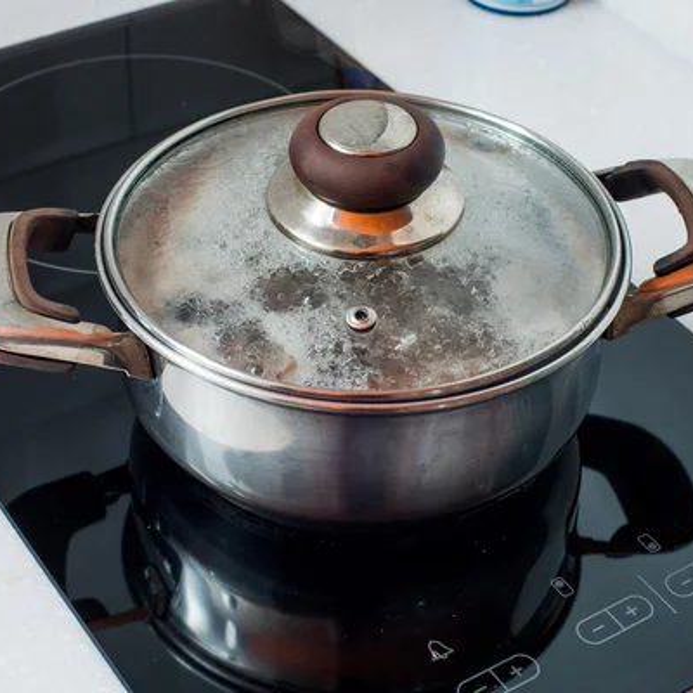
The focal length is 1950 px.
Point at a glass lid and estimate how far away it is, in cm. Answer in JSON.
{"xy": [359, 248], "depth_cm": 75.4}
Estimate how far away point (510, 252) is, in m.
0.776
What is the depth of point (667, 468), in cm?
84.6
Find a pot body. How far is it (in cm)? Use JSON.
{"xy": [362, 446], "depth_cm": 72.1}
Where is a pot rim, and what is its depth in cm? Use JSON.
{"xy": [382, 397], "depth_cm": 70.3}
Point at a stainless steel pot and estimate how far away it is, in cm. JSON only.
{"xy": [352, 293], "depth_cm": 74.7}
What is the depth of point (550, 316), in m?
0.753
